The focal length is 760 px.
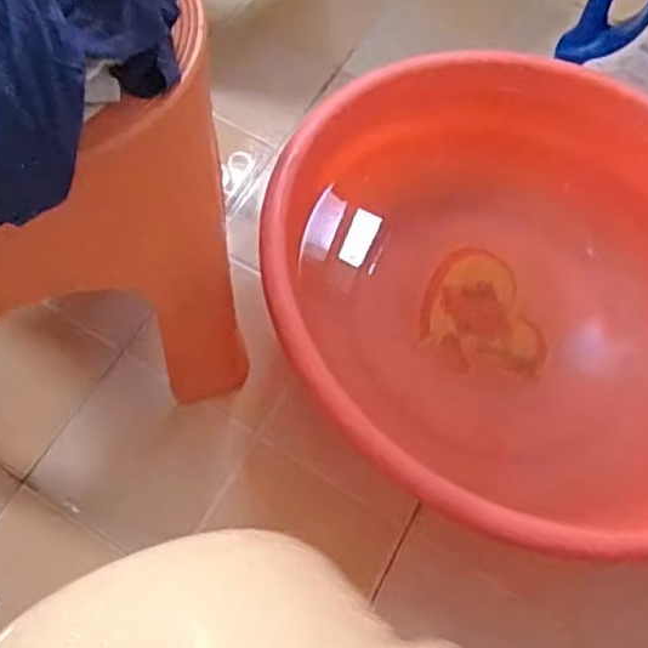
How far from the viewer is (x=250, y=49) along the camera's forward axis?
3.108 feet

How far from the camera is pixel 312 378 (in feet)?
1.911

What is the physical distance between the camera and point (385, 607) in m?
0.651

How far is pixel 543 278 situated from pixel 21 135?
0.564m

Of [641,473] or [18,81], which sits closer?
[18,81]

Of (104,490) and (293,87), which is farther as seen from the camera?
(293,87)

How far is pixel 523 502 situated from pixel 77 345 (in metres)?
0.406

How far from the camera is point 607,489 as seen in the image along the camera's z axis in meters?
0.687

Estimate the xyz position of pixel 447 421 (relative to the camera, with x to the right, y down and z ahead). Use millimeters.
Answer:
(107, 88, 719)

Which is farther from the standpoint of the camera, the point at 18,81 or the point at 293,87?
the point at 293,87

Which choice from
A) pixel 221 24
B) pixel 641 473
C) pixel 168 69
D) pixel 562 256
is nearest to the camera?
pixel 168 69

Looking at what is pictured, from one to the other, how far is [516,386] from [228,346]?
0.875 feet

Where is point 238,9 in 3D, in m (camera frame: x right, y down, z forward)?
(-0.110, -0.400, 0.951)

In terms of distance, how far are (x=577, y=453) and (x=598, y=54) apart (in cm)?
49.0

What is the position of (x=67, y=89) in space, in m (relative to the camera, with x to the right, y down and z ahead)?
(-0.121, -0.111, 0.342)

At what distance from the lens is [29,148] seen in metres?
0.344

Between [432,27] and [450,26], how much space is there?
26 millimetres

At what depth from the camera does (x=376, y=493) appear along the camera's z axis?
27.27 inches

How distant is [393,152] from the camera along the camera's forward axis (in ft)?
2.478

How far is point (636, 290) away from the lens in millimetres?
758

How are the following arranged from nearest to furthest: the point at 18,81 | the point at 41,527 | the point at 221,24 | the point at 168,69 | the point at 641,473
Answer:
the point at 18,81, the point at 168,69, the point at 41,527, the point at 641,473, the point at 221,24

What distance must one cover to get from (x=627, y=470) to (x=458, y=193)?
298mm

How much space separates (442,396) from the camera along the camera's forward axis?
28.58 inches
